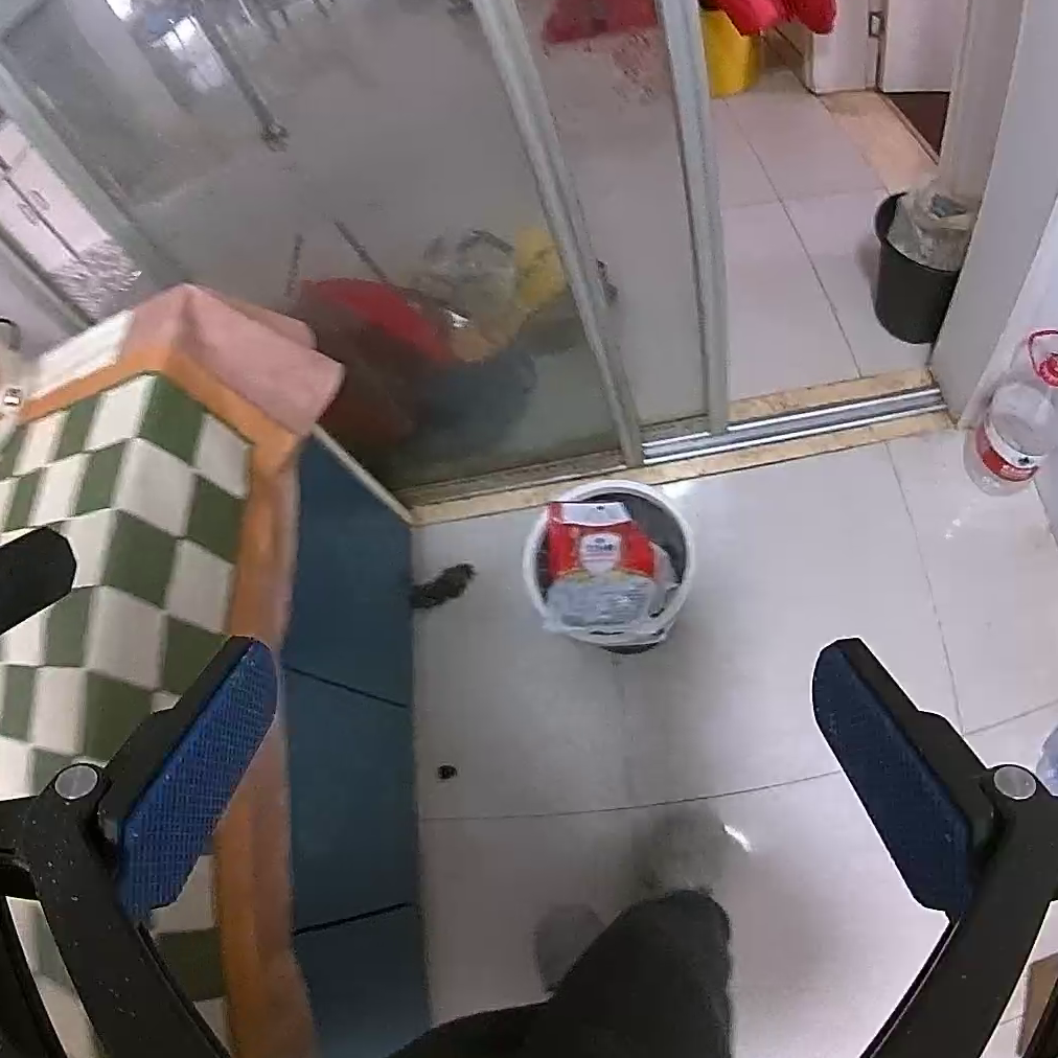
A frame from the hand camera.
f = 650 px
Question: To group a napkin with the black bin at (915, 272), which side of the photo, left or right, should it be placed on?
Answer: right

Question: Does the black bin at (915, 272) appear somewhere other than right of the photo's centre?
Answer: no

